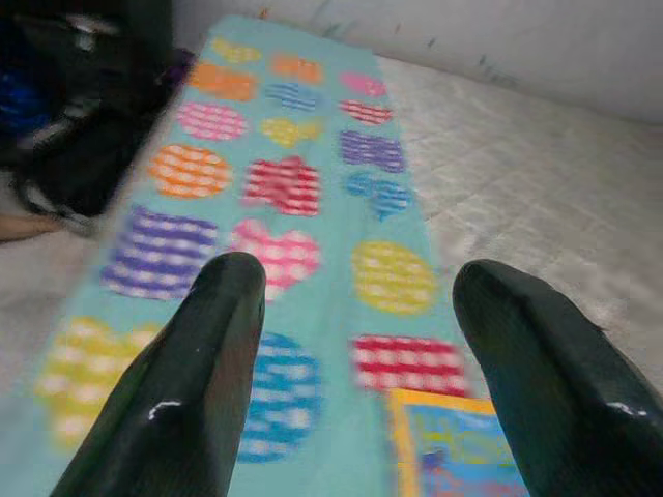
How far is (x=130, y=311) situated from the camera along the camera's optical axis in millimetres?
440

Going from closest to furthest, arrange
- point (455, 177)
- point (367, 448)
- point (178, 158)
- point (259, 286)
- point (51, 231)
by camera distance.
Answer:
1. point (259, 286)
2. point (367, 448)
3. point (178, 158)
4. point (455, 177)
5. point (51, 231)

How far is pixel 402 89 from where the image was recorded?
1154mm

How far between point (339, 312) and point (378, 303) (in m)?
0.058

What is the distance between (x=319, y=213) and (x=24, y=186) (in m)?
0.846

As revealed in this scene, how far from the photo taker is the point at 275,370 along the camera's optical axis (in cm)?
43.2

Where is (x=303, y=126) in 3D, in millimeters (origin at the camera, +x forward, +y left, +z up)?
(834, 65, 238)

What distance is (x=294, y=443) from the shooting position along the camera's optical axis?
0.380m

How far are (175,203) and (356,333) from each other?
0.305 m

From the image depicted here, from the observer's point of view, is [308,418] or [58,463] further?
[308,418]

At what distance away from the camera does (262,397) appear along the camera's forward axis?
1.335 ft

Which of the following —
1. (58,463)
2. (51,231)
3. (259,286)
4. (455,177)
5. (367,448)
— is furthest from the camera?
(51,231)

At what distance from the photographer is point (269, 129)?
0.790 metres

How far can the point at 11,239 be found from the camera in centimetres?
93.5

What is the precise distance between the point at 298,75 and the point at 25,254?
2.431ft

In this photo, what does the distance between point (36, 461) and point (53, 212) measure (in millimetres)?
864

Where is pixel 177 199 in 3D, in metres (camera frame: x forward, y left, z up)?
(0.588, 0.221, 0.067)

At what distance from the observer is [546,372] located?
66 mm

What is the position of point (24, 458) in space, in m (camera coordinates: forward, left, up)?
(0.322, 0.237, -0.160)

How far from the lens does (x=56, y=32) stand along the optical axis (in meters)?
0.931

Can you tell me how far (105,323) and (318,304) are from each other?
228 millimetres

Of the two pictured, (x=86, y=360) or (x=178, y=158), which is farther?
(x=178, y=158)

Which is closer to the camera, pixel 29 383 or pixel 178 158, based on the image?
pixel 29 383
